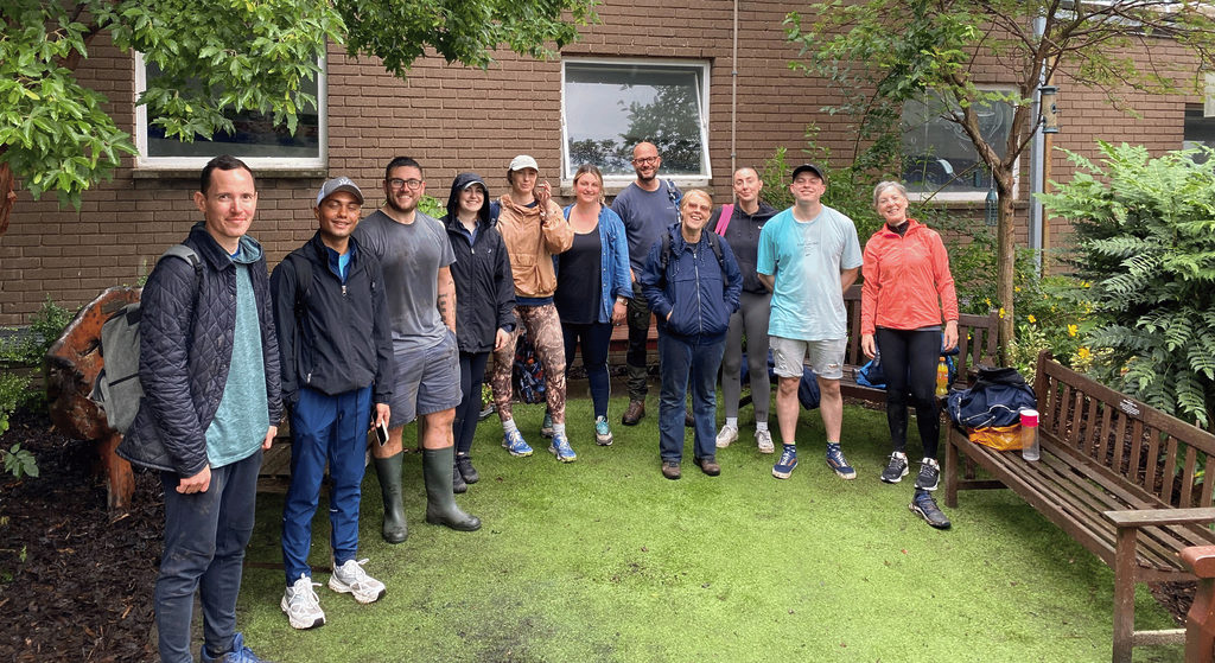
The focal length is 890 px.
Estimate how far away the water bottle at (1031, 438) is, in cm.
500.4
